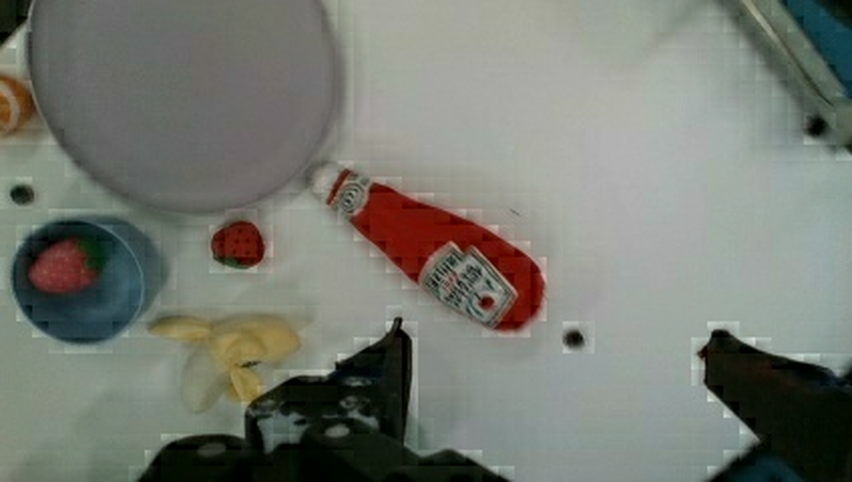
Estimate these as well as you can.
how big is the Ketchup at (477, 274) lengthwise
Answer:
22.5 cm
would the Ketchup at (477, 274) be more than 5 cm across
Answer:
yes
